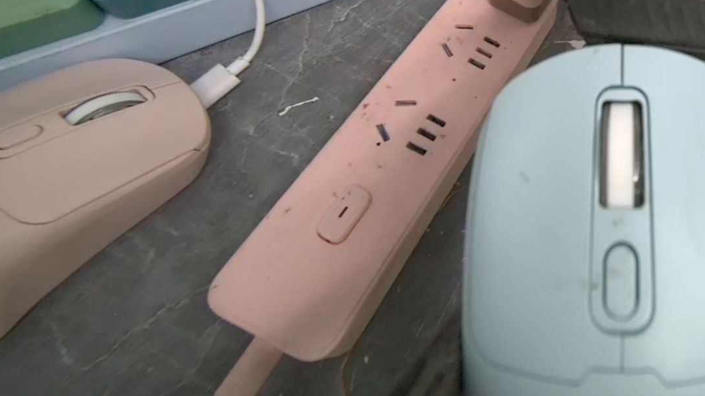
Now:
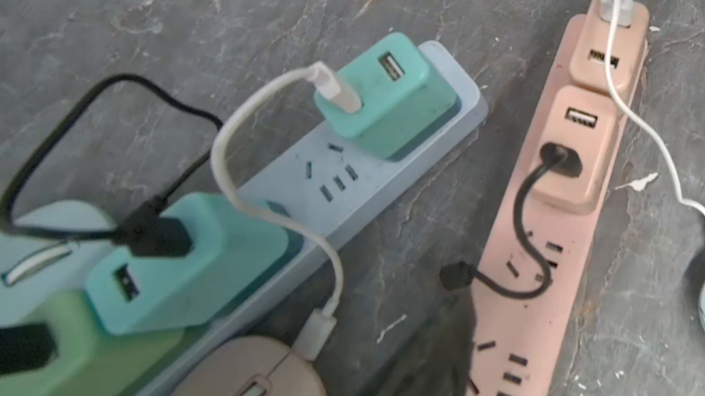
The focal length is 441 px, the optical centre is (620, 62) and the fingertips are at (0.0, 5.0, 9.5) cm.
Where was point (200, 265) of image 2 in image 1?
out of view
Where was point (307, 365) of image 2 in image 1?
[199, 102]
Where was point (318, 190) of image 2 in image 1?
out of view
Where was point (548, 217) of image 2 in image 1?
[491, 15]
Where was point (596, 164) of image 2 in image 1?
out of view
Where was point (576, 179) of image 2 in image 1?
out of view
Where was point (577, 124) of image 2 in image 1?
out of view
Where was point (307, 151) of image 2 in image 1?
out of view
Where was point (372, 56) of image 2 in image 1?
out of view
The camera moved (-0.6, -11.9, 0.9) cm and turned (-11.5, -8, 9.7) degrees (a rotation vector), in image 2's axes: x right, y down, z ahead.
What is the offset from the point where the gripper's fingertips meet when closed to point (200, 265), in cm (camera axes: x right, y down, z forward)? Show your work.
Match in image 1: out of view, so can't triangulate
Depth ≈ 14.8 cm
Right of the camera ≈ -14.1 cm
Down from the camera ≈ 6.4 cm
Offset = (right, down, depth) - fingertips = (-14.1, 6.4, 14.8) - (0.0, 5.0, 9.5) = (-14.1, 1.4, 5.3) cm
Between the fingers? no
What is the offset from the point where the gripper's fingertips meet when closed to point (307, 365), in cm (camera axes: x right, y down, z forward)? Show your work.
Match in image 1: (199, 102)
Lens distortion: small
Without the rotation = (199, 102) rotated by (11.5, 8, -9.7) degrees = (311, 71)
Disparity in y = 71 - 365 = -294 px
Pixels from centre = 71 - 62 = 9 px
Depth = (focal length · move down - pixels from centre · move ahead) / disparity = (441 · (-11.9) - 9 · 0.9) / (-294) = (-5247.9 - 8.1) / (-294) = -5256 / (-294) = 17.9 cm
Right of the camera ≈ -12.7 cm
Down from the camera ≈ 11.5 cm
Offset = (right, down, depth) - fingertips = (-12.7, 11.5, 17.9) - (0.0, 5.0, 9.5) = (-12.7, 6.5, 8.4) cm
Between the fingers? no
